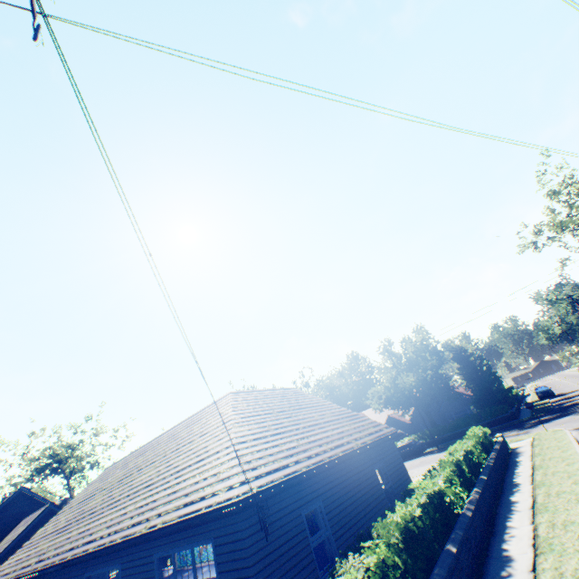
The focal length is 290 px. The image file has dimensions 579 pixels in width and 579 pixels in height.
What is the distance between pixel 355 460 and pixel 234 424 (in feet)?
16.0

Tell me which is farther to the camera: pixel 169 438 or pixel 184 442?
pixel 169 438

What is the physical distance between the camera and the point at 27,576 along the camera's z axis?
1281cm

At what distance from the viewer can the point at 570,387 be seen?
43000mm

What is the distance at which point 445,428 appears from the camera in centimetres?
3519

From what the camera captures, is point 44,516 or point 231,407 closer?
point 231,407

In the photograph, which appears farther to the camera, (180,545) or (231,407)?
(231,407)

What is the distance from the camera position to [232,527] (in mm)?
6949

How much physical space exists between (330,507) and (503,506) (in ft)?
22.1

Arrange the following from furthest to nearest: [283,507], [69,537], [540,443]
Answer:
[540,443] > [69,537] > [283,507]

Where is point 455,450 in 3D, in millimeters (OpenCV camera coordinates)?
(8431, 8156, 14703)

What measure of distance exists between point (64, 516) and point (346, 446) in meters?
19.2

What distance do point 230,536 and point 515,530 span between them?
27.2 feet

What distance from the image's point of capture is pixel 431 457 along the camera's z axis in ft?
92.3

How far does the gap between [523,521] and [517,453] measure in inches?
413

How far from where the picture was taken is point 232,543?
6.85 m

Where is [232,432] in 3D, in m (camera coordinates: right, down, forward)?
(-2.01, 5.10, 10.29)

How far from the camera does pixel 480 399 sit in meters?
35.4

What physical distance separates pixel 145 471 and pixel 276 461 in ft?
29.0

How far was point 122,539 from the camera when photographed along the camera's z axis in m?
9.23

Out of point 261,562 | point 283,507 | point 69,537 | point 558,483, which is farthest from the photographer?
point 69,537

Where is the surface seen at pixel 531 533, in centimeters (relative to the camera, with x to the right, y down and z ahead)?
(673, 678, 805)

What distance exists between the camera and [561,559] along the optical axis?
651 cm
